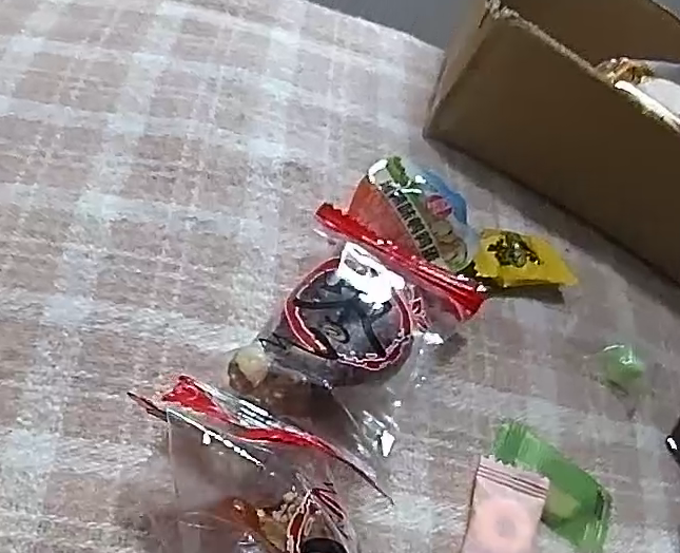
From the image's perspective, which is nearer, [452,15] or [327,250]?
[327,250]

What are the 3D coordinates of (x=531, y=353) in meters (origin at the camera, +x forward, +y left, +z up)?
(0.210, -0.064, -0.023)

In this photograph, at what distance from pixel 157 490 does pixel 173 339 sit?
0.04m

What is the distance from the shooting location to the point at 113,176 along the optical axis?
0.628 ft

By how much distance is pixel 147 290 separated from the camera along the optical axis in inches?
6.73

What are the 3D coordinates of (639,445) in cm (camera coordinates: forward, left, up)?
(20.6, -10.7, -5.4)

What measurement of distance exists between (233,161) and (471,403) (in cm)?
10.7

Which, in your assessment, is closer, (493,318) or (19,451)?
(19,451)

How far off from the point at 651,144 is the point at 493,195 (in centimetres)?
6.6

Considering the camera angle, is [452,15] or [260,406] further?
[452,15]

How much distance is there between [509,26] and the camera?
0.21 metres

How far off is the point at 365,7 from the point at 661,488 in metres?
0.66

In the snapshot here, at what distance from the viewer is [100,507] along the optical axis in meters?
0.13

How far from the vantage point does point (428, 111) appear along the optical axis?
261mm

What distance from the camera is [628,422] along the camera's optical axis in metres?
0.21

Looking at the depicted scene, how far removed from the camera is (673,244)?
252mm

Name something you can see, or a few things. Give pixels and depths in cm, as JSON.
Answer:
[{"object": "yellow packet", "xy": [518, 259], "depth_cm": 22.0}]

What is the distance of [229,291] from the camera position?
180 millimetres
